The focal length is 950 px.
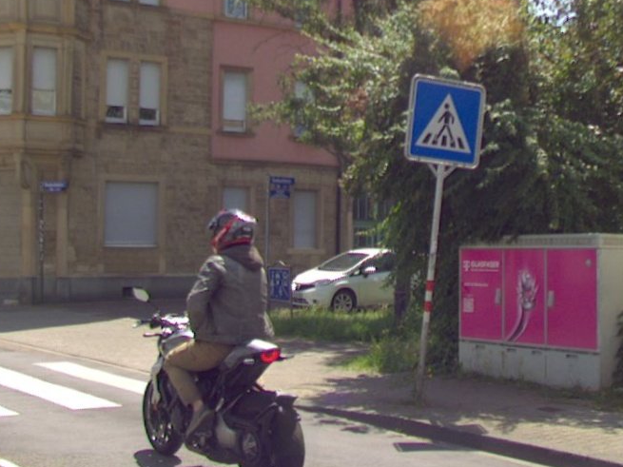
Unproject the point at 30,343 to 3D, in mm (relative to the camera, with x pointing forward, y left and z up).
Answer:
(12351, 3619, -1380)

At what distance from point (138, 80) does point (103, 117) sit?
1.55m

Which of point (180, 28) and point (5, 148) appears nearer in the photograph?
point (5, 148)

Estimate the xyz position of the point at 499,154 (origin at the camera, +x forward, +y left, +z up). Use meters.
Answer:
(10.41, -2.08, 0.85)

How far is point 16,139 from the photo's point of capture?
24971mm

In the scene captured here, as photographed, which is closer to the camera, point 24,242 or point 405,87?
point 405,87

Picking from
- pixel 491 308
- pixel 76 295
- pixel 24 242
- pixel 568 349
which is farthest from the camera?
pixel 24 242

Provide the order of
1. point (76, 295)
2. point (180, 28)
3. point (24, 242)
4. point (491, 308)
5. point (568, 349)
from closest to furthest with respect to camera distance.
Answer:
point (568, 349) < point (491, 308) < point (76, 295) < point (24, 242) < point (180, 28)

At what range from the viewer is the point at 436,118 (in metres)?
9.22

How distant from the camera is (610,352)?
9.72 metres

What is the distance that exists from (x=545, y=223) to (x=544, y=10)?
331 centimetres

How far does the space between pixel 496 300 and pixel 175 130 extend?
18.3 meters

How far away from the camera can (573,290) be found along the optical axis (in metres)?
9.83

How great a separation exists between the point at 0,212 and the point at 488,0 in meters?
17.8

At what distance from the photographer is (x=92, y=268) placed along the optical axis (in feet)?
86.1

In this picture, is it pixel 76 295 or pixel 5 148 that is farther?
pixel 5 148

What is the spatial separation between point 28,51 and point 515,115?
18.2 meters

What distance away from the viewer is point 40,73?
83.5 ft

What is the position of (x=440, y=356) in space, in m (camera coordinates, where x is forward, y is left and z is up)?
(10.30, -1.41, -1.30)

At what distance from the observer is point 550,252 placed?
397 inches

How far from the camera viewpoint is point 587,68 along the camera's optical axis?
11202mm

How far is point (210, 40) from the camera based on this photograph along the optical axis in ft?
92.5

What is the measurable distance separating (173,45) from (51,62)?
3.72 meters
